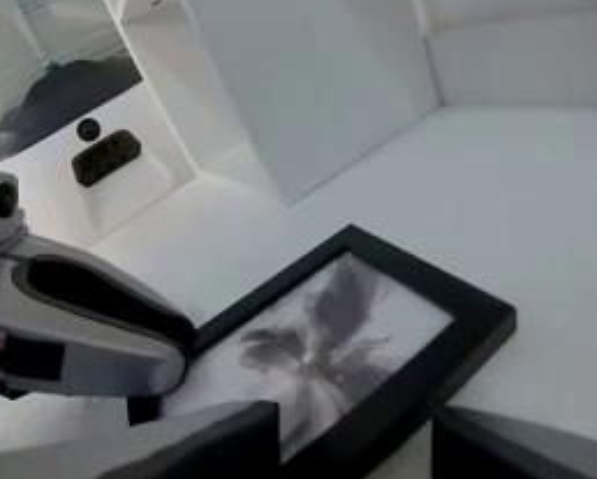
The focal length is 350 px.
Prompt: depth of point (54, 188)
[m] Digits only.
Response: 0.756

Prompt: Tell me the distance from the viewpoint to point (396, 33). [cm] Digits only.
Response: 31.5

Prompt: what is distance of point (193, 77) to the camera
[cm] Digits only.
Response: 48.5

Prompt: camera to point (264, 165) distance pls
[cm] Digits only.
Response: 28.3

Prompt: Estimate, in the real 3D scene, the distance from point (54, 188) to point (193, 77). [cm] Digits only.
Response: 51.3

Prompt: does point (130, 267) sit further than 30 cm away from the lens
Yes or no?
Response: yes

